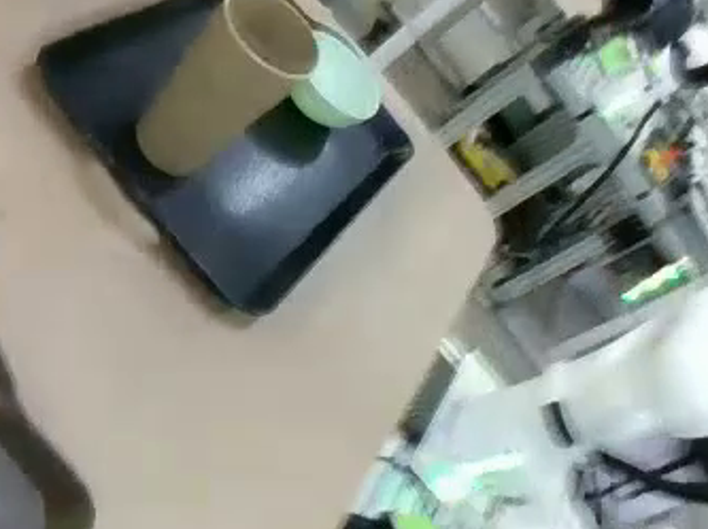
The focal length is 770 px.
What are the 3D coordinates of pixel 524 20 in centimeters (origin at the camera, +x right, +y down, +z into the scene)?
(93.8, -130.6, 395.7)

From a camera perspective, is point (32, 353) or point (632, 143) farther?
point (632, 143)

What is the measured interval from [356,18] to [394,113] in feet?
7.091

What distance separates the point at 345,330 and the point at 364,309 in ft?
0.133

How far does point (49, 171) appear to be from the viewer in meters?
0.557

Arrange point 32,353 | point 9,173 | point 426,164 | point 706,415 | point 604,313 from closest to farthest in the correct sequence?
point 32,353 → point 9,173 → point 706,415 → point 426,164 → point 604,313

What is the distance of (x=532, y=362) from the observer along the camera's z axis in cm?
270.3

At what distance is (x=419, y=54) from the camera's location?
3155mm

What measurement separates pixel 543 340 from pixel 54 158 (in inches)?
95.91

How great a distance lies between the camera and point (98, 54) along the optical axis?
0.647 m

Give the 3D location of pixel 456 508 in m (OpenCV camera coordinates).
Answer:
(0.131, 0.296, 0.910)

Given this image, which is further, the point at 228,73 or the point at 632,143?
the point at 632,143

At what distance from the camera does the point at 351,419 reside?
66.3cm

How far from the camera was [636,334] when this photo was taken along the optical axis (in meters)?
0.844

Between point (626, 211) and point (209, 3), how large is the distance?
5.783ft

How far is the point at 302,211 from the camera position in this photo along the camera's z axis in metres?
0.738

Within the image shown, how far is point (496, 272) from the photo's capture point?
2.625 m

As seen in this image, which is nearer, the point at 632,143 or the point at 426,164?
the point at 426,164

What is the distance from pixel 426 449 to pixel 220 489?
438 mm

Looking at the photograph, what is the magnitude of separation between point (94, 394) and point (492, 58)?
3.476 meters

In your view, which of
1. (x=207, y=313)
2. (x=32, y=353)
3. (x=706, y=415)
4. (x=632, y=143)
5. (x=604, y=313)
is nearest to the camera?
(x=32, y=353)

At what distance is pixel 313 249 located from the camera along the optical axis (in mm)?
699

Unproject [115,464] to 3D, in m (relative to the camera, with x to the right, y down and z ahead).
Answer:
(-0.159, 0.135, 0.489)
